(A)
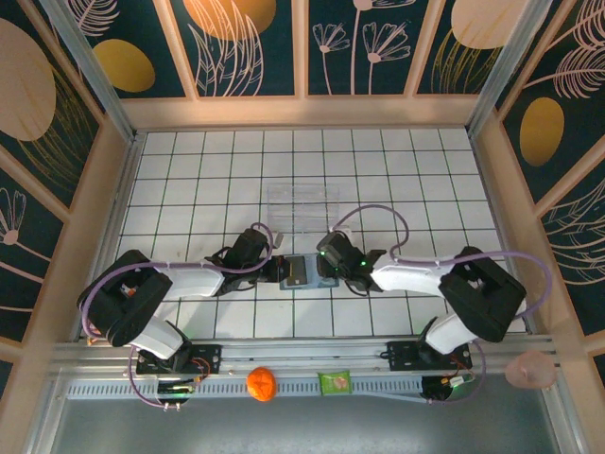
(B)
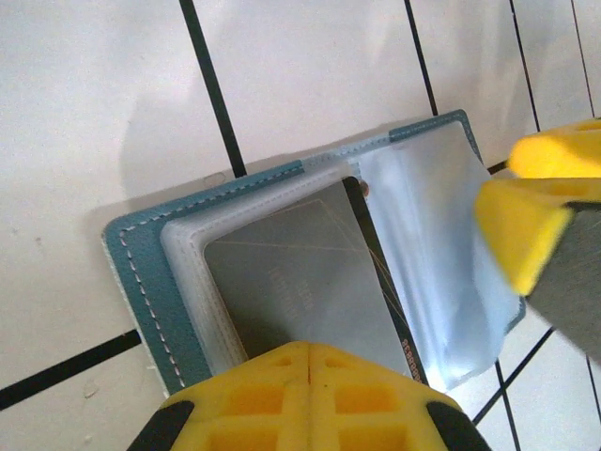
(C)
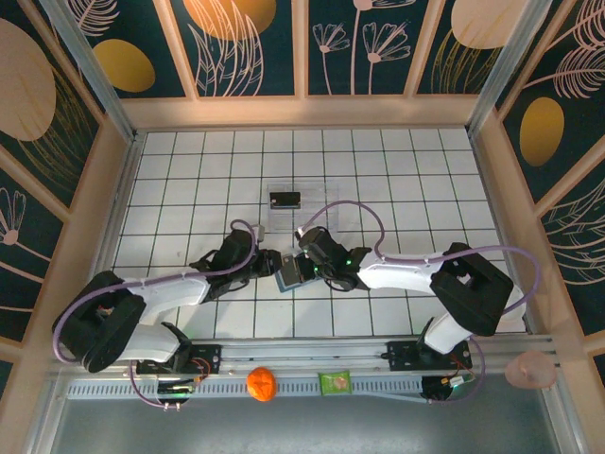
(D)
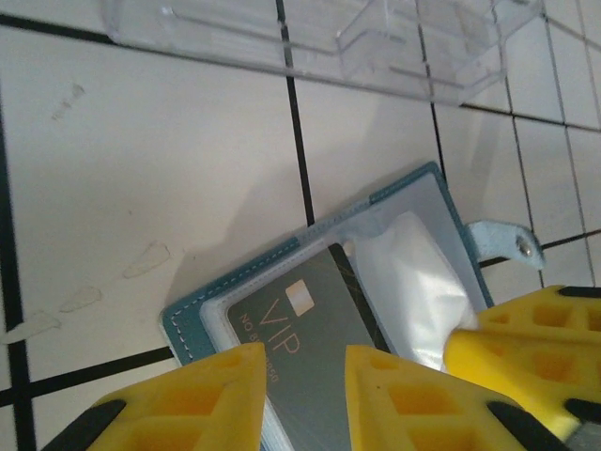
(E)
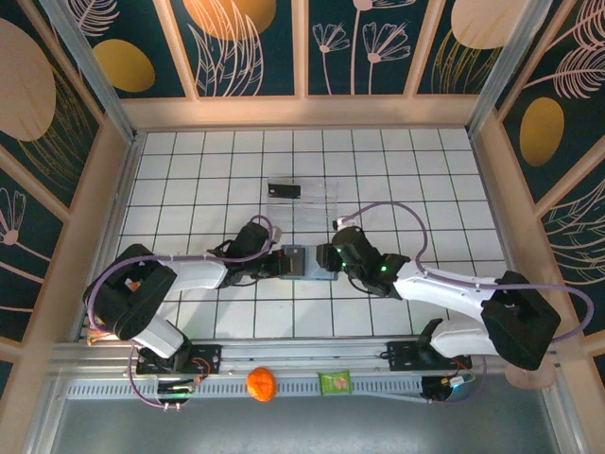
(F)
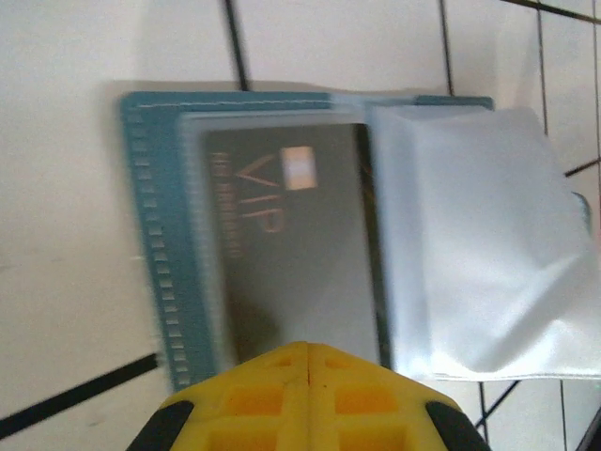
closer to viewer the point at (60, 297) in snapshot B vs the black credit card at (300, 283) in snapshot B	The point at (60, 297) in snapshot B.
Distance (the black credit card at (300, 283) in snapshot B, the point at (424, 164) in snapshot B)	7 cm.
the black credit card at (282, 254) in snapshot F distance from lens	10 cm.
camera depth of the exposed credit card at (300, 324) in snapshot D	13 cm.
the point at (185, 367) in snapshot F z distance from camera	9 cm.
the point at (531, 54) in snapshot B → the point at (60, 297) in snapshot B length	26 cm.
